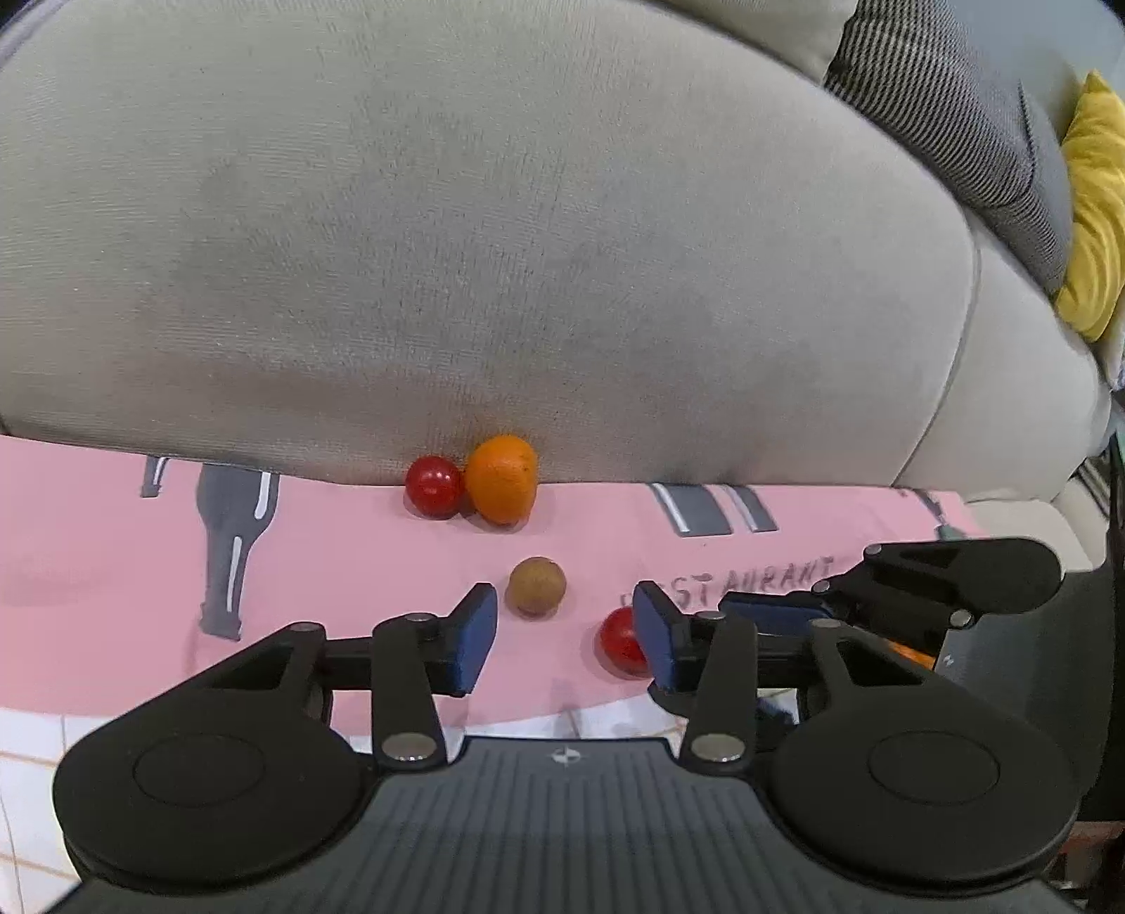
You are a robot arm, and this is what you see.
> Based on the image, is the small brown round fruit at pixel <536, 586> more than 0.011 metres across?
yes
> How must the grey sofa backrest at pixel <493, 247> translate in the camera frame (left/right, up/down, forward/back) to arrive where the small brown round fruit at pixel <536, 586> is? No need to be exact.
0.02 metres right, 0.15 metres down, 0.01 metres forward
